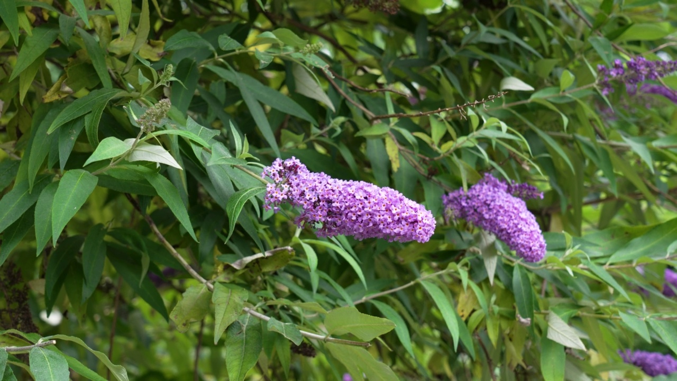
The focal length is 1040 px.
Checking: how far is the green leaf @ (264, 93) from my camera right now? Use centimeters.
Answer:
Approximately 92.0 cm.
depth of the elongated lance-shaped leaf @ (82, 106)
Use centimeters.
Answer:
It's about 78.6 cm away.
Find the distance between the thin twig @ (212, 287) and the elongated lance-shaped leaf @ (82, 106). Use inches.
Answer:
~7.2 in
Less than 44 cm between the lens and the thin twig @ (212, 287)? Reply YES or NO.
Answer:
NO
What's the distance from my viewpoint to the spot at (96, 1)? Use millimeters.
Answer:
It's about 884 mm away.
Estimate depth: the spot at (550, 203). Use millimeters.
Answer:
The camera is 1199 mm from the spot at (550, 203).
